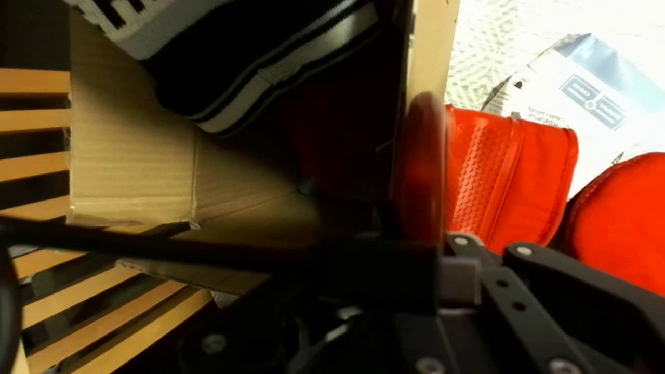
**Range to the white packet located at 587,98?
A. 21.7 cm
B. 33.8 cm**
B. 33.8 cm

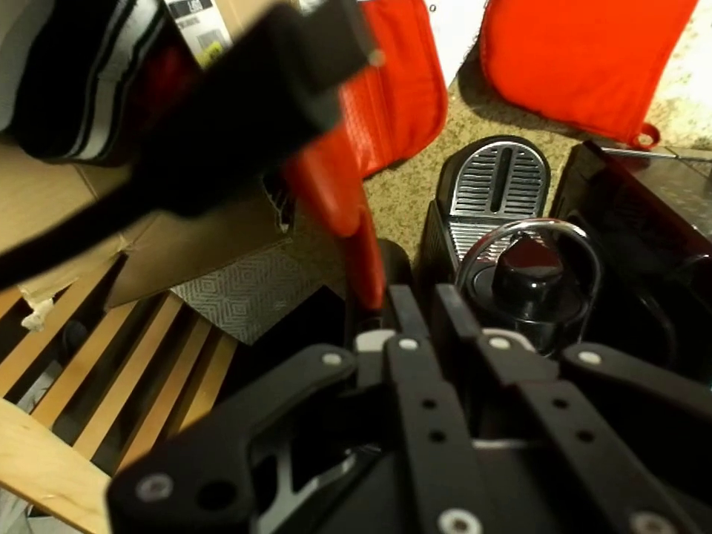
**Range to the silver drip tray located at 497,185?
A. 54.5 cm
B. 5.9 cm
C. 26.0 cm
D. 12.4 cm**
A. 54.5 cm

